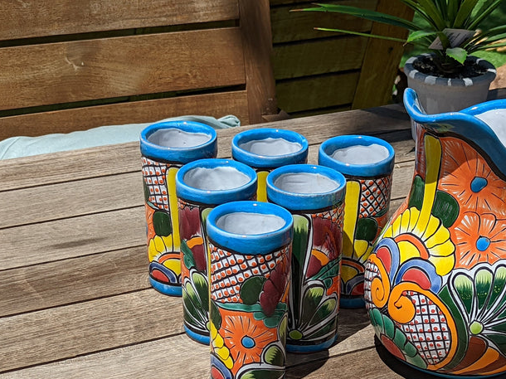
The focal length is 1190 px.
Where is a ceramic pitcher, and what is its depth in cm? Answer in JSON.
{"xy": [469, 240], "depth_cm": 96.7}
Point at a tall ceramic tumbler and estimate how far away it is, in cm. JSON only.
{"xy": [249, 297], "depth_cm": 94.4}
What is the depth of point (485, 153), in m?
0.944
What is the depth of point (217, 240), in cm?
92.7
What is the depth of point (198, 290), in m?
1.032
